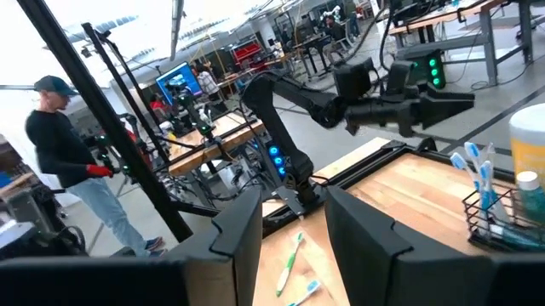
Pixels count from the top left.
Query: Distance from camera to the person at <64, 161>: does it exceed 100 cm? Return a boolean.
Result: true
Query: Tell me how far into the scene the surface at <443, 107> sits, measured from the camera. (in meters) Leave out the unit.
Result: 0.445
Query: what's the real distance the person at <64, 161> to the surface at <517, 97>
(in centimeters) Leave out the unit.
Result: 389.4
